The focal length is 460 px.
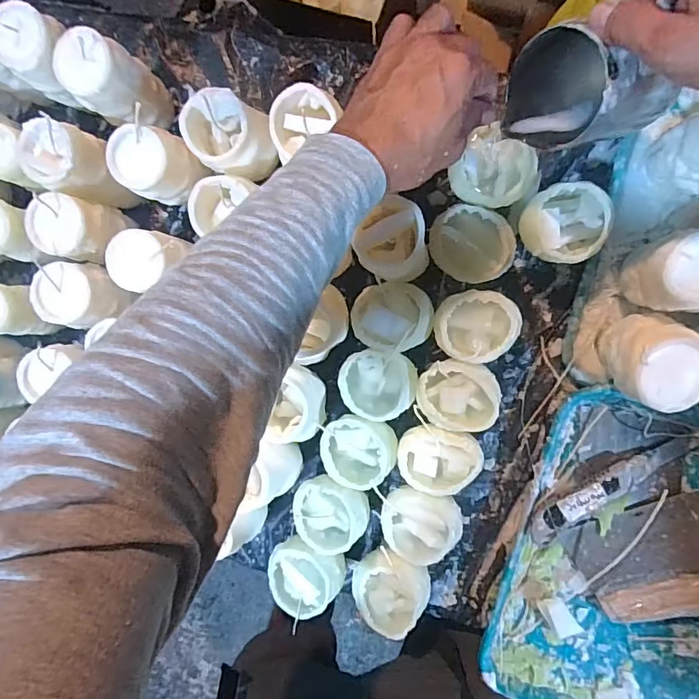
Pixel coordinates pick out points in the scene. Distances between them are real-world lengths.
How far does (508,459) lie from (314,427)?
21.1 centimetres

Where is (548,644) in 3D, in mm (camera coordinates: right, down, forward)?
(213, 314, 496)

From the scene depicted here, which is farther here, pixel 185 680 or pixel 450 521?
pixel 185 680

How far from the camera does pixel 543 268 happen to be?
483mm

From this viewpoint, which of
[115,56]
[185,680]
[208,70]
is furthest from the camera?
[185,680]

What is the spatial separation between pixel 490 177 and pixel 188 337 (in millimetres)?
328

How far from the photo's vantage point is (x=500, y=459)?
1.641 ft

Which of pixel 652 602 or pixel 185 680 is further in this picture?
pixel 185 680

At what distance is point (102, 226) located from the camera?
462mm

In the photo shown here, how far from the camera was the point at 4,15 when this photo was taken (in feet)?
1.392

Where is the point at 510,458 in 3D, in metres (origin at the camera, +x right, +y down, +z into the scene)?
(0.172, 0.116, 0.496)

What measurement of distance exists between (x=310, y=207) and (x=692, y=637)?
568 mm

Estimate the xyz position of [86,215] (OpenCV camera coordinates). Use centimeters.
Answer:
(-25.2, -12.9, 44.5)

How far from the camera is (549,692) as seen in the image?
0.495 meters

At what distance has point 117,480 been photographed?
0.619 feet

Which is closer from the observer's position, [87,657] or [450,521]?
[87,657]

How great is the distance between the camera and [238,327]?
0.238 metres

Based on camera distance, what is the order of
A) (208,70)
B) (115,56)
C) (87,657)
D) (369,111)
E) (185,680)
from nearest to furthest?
(87,657)
(369,111)
(115,56)
(208,70)
(185,680)

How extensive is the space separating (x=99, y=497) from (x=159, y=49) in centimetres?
53.5

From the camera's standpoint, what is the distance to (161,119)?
0.502 meters

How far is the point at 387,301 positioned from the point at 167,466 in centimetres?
28.9

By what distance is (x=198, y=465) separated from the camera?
0.229 m

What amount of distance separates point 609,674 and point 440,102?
22.54 inches
